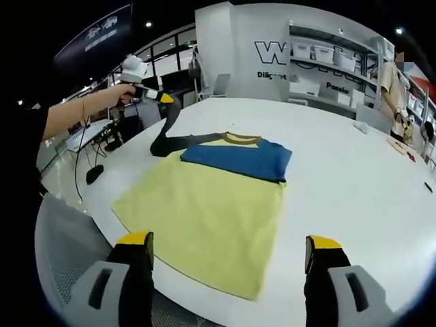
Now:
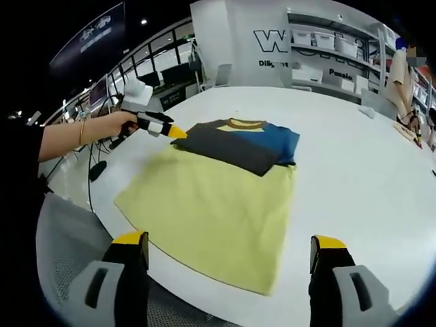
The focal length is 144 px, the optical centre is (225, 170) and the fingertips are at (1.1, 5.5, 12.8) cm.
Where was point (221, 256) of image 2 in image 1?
[213, 263]
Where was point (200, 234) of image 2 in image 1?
[194, 241]
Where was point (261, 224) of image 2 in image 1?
[251, 235]
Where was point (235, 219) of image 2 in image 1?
[227, 229]
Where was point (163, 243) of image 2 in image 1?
[158, 249]
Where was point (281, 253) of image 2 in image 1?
[269, 262]
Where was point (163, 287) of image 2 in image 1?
[157, 290]
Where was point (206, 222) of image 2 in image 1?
[200, 230]
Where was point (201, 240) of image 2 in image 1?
[195, 247]
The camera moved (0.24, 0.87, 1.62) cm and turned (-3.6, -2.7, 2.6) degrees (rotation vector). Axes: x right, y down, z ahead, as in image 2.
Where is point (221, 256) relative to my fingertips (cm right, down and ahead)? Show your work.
Same point in image 1: (213, 263)
Lens distortion: too large to triangulate
Estimated depth ~ 17.2 cm
Right of the camera ~ -0.5 cm
Down from the camera ~ 11.7 cm
From the fingertips = (right, down, depth) - fingertips = (-0.5, 11.7, 17.2) - (1.1, 5.5, 12.8) = (-1.6, 6.2, 4.4) cm
Would closing now pinch that exact spot? no
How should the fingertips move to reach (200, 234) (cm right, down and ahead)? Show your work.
Same point in image 1: (194, 241)
Lens distortion: small
With the camera's turn undone = (194, 241) rotated by (3.6, 2.7, -2.6) degrees = (205, 231)
Disparity in x = 205 - 200 = 5 px, too small to triangulate
Estimated depth ~ 20.2 cm
Right of the camera ~ -3.8 cm
Down from the camera ~ 9.6 cm
From the fingertips = (right, down, depth) - fingertips = (-3.8, 9.6, 20.2) - (1.1, 5.5, 12.8) = (-4.9, 4.1, 7.4) cm
Would closing now pinch that exact spot? no
